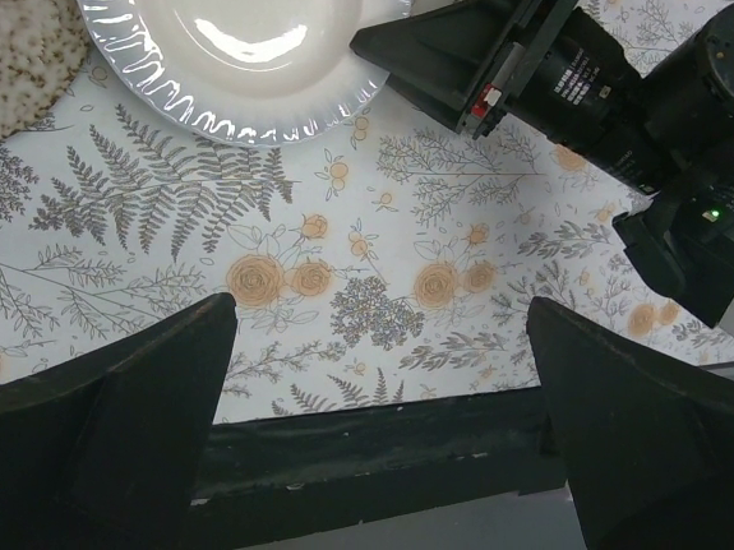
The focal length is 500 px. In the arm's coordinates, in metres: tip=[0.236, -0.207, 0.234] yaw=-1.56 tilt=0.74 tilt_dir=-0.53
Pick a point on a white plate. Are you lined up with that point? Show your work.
White plate: at (230, 32)
Going straight down, the gripper lands at: (249, 199)
Error right in the picture ≈ -0.009 m
Error up in the picture ≈ 0.103 m
Picture right, in the arm's axes = (cos(yaw), sin(yaw)) = (cos(-1.56), sin(-1.56)) = (0.011, -1.000)
Picture up, in the arm's axes = (-sin(yaw), cos(yaw)) = (1.000, 0.011)
Move = error right × picture right + error up × picture up = -0.009 × (0.011, -1.000) + 0.103 × (1.000, 0.011) = (0.103, 0.010) m
Target = tip + move = (0.236, -0.207) + (0.103, 0.010) = (0.339, -0.197) m
Distance to move = √(0.103² + 0.010²) = 0.103 m
Lined up (within 0.02 m)? 0.103 ≥ 0.02, so no
